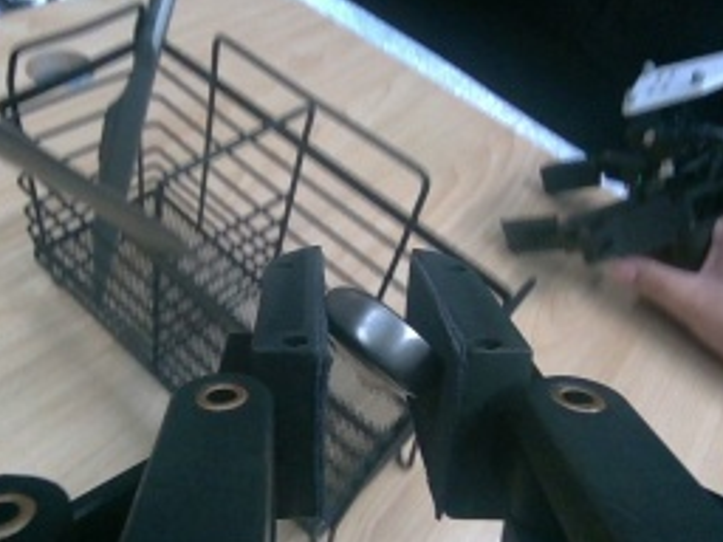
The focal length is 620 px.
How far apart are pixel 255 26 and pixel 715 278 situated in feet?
1.343

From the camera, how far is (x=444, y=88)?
0.549 metres

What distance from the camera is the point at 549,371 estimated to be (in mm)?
372

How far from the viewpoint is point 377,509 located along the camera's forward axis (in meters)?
0.292

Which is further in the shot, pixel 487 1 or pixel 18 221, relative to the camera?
pixel 487 1

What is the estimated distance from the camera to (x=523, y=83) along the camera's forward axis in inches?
53.39

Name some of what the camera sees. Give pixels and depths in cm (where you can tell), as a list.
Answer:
- metal spoon [385, 337]: 8.6 cm
- black wire basket [275, 156]

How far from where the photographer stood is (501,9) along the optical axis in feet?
4.284

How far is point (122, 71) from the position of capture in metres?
0.459

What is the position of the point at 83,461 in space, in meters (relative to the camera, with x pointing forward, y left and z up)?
(0.269, 0.128, -0.088)

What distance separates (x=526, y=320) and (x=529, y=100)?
1.082 m

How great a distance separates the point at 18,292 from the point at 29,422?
7.8 cm

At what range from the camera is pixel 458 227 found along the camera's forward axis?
44.0 centimetres

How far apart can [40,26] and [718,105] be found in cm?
112.3

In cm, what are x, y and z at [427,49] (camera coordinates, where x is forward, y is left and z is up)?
(146.3, -15.2, 51.9)

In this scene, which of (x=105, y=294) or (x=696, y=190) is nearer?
(x=105, y=294)

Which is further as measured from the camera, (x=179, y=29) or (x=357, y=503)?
(x=179, y=29)

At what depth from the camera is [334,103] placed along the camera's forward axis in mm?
497
